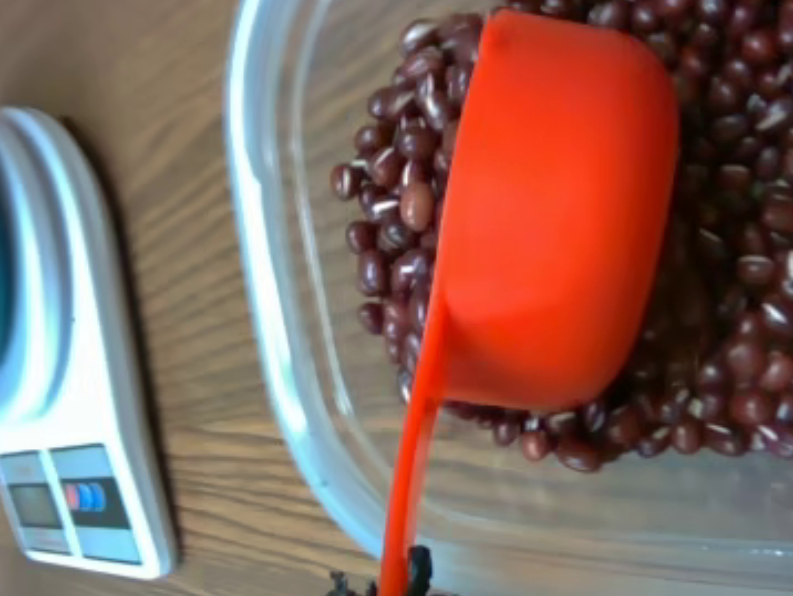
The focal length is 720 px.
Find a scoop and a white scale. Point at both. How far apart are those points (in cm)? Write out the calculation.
Scoop: at (565, 140), depth ≈ 9.2 cm
White scale: at (58, 402), depth ≈ 32.1 cm
Gap in the image plane ≈ 18.3 cm
Depth gap = 32.1 - 9.2 = 22.9 cm
Total distance = sqrt(gap in the image plane^2 + depth gap^2) = sqrt(18.3^2 + 22.9^2) = 29.3 cm
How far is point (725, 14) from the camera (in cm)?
11.9
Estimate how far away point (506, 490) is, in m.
0.191
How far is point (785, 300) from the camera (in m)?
0.119
